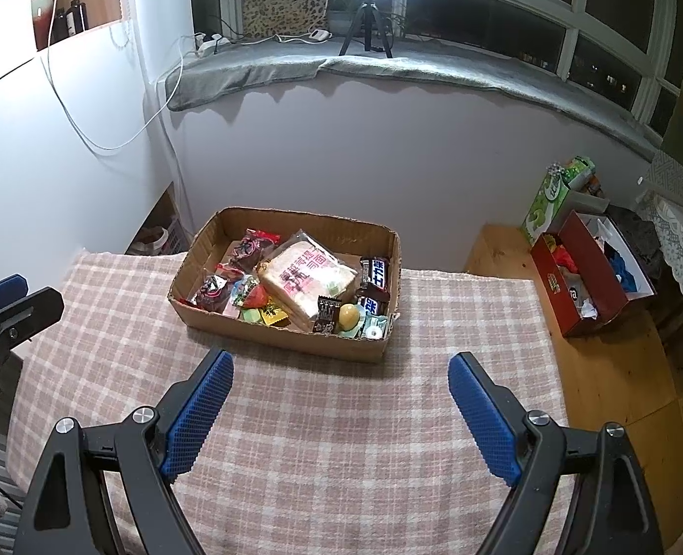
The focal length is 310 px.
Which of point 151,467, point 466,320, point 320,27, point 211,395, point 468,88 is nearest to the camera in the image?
point 151,467

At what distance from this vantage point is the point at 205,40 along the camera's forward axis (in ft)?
2.351

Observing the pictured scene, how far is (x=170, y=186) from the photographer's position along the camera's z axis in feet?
2.622

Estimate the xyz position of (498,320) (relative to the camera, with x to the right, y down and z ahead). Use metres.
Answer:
(0.216, 0.059, 0.379)

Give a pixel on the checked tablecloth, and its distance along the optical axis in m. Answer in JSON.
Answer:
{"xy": [336, 428], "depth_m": 0.294}

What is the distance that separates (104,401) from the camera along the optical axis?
0.280m

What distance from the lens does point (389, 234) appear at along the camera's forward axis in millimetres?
397

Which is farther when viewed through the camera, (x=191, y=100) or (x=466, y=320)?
(x=191, y=100)

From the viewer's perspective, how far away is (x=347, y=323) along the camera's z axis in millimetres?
335

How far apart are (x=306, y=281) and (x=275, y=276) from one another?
4.1cm

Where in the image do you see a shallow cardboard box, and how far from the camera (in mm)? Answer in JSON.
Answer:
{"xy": [282, 336], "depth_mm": 310}

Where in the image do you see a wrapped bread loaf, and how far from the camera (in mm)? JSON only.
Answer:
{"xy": [304, 275], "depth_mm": 365}

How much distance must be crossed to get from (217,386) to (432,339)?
311 mm

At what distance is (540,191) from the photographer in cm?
74.8

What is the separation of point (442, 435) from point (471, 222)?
74.7 cm

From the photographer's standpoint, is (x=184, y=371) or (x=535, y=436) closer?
(x=535, y=436)

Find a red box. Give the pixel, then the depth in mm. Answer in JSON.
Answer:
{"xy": [589, 280], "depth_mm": 604}

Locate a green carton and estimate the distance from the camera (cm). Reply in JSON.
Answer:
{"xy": [555, 195], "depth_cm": 68.5}

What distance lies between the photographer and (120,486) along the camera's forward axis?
21.5cm

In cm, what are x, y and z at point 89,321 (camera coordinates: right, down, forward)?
(-38.7, 7.1, 34.9)

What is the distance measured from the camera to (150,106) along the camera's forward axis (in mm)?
590

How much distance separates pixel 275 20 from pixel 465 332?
1.314 meters
